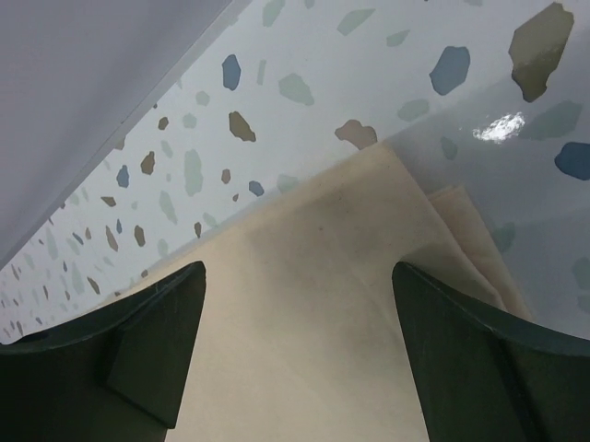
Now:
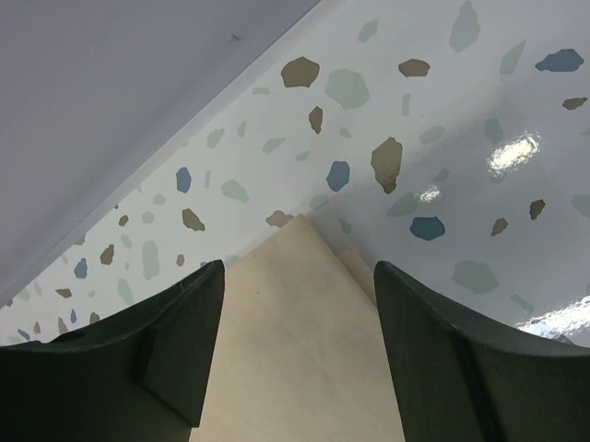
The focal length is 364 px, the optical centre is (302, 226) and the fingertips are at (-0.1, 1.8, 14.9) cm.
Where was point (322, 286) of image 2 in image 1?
[405, 231]
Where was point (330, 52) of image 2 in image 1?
out of view
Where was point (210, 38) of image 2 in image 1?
out of view
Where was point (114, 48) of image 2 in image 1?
out of view
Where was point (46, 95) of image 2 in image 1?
out of view
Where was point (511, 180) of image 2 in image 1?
out of view
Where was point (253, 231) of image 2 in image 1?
[318, 147]
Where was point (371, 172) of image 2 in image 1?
[505, 65]
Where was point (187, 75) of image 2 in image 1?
out of view
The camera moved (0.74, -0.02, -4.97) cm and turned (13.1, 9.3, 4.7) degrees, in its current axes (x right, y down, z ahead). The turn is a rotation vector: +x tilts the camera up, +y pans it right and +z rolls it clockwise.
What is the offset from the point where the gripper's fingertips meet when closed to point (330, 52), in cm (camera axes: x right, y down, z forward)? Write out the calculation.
Match in image 1: out of view, so can't triangulate
Estimated depth ≈ 18.4 cm
Right of the camera = (x - centre x) × depth / focal length = (330 - 302) × 18.4 / 364 = 1.4 cm
Down from the camera = (y - centre y) × depth / focal length = (52 - 226) × 18.4 / 364 = -8.8 cm
Offset = (right, down, depth) - fingertips = (1.4, -8.8, 18.4) - (-0.1, 1.8, 14.9) = (1.5, -10.6, 3.5) cm
Would the fingertips close on that exact spot? no
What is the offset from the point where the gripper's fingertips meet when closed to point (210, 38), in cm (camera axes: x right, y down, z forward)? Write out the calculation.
Match in image 1: out of view, so can't triangulate
Estimated depth ≈ 18.2 cm
Right of the camera ≈ -4.6 cm
Down from the camera ≈ -9.6 cm
Offset = (right, down, depth) - fingertips = (-4.6, -9.6, 18.2) - (-0.1, 1.8, 14.9) = (-4.5, -11.4, 3.3) cm
Would the fingertips close on that exact spot? no
